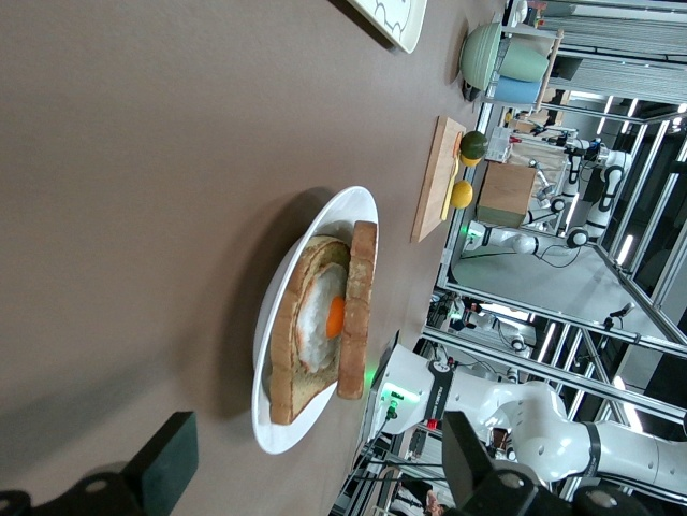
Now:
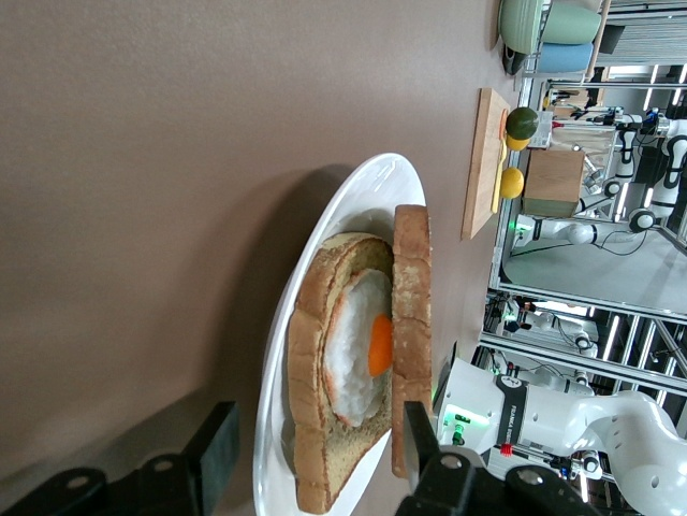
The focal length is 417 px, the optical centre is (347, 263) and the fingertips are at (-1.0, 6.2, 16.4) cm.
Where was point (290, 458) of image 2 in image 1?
[267, 389]
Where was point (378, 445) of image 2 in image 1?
[327, 391]
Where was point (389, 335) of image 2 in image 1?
[342, 310]
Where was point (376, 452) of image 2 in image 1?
[325, 395]
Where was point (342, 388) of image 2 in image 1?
[307, 342]
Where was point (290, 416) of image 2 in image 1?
[270, 360]
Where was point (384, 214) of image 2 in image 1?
[348, 224]
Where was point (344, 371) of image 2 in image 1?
[309, 330]
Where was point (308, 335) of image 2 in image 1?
[288, 305]
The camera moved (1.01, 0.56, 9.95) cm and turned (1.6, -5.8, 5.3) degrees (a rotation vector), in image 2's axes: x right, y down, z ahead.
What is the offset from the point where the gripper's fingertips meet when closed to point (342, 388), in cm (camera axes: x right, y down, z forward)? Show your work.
Same point in image 1: (307, 342)
Lens distortion: small
Without the rotation = (307, 342) rotated by (-1.6, 5.8, -5.3) degrees = (357, 355)
Parallax in y = 355 - 388 = -33 px
Pixels from centre = 355 - 263 = 92 px
Depth = (focal length × move down - pixels from centre × move ahead) / parallax = (417 × 0.56 - 92 × 9.95) / (-33) = (233.52 - 915.4) / (-33) = -681.88 / (-33) = 20.7 cm
Right of the camera = (x - centre x) × depth / focal length = (342 - 347) × 20.7 / 417 = -0.2 cm
Down from the camera = (y - centre y) × depth / focal length = (388 - 263) × 20.7 / 417 = 6.2 cm
Offset = (right, down, depth) - fingertips = (-0.2, 6.2, 20.7) - (-1.0, 6.2, 16.4) = (0.8, 0.0, 4.3) cm
Between the fingers? no
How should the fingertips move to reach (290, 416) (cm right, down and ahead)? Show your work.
Same point in image 1: (270, 360)
Lens distortion: small
Without the rotation = (270, 360) rotated by (-1.6, 5.8, -5.3) degrees = (322, 376)
Parallax in y = 376 - 416 = -40 px
Pixels from centre = 376 - 263 = 113 px
Depth = (focal length × move down - pixels from centre × move ahead) / parallax = (417 × 0.56 - 113 × 9.95) / (-40) = (233.52 - 1124.35) / (-40) = -890.83 / (-40) = 22.3 cm
Right of the camera = (x - centre x) × depth / focal length = (290 - 347) × 22.3 / 417 = -3.0 cm
Down from the camera = (y - centre y) × depth / focal length = (416 - 263) × 22.3 / 417 = 8.2 cm
Offset = (right, down, depth) - fingertips = (-3.0, 8.2, 22.3) - (-1.0, 6.2, 16.4) = (-2.0, 2.0, 5.9) cm
Between the fingers? no
